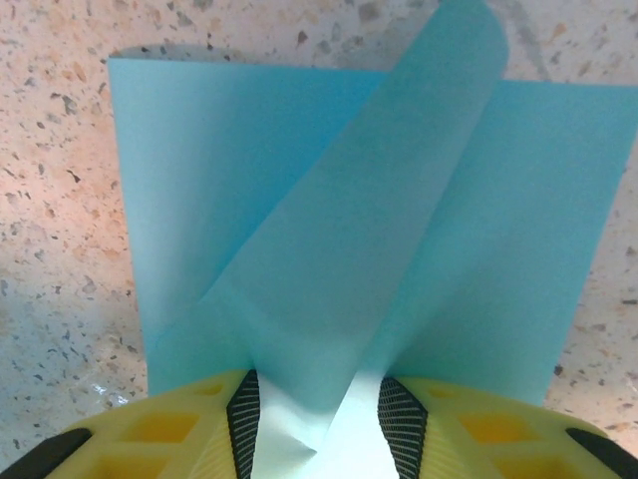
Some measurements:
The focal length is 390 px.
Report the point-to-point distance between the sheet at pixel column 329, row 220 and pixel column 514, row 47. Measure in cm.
4.2
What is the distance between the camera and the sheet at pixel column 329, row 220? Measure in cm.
7.7
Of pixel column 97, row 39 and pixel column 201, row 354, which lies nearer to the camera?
pixel column 97, row 39
